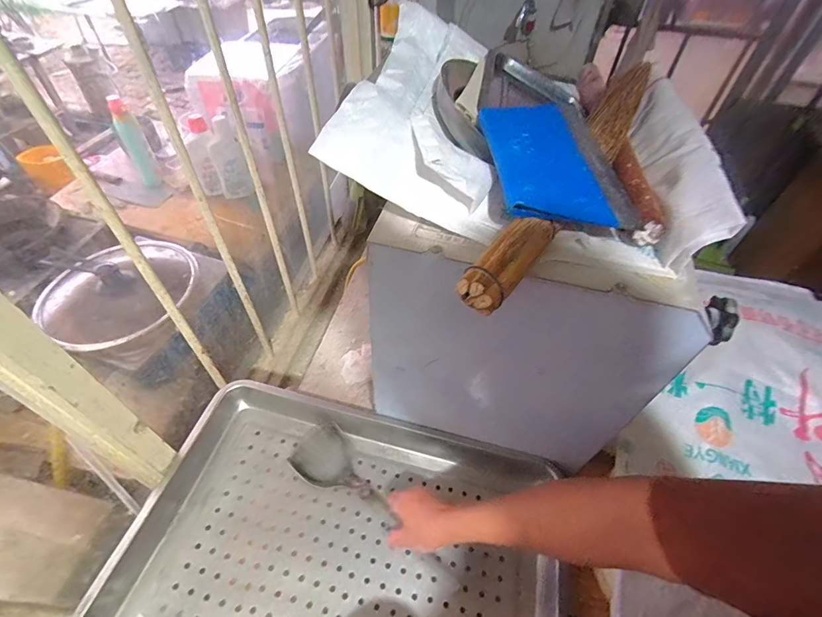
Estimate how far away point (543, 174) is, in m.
0.402
